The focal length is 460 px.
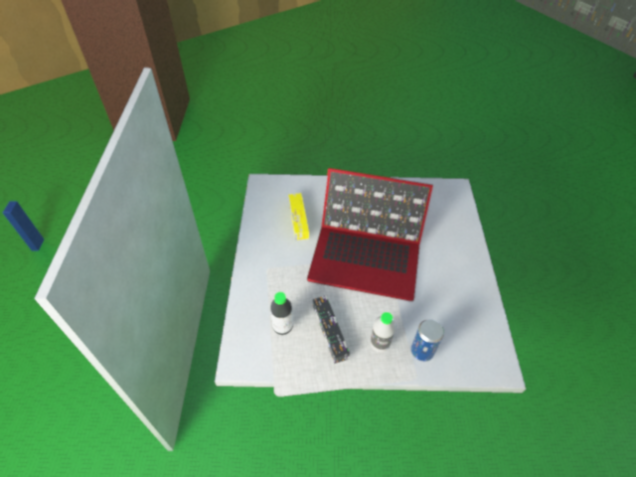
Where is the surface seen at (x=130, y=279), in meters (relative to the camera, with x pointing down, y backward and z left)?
(0.114, -1.275, 0.520)

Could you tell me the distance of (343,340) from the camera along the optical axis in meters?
1.239

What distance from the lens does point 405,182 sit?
1.417m

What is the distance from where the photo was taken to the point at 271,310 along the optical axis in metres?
1.211

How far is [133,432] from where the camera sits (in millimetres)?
1737

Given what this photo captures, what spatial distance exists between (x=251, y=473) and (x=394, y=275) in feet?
2.968

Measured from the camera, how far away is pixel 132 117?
4.144 ft

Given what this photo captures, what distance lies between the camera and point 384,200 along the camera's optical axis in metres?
1.452

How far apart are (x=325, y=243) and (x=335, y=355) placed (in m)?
0.398

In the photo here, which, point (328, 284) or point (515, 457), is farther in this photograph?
point (515, 457)

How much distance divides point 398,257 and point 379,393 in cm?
68.5

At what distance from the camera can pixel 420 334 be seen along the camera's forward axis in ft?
3.822

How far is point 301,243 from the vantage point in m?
1.497

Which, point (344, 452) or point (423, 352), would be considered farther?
point (344, 452)

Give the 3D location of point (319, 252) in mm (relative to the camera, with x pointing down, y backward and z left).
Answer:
(46, -1460, -5)

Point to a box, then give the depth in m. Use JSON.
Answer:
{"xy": [331, 329], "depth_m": 1.259}

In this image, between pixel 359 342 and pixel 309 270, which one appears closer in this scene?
pixel 359 342

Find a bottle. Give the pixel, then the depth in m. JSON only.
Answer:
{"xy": [383, 332], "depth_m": 1.182}

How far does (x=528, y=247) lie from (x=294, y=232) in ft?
4.638

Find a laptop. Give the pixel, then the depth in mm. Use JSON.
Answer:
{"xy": [371, 234], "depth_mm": 1506}
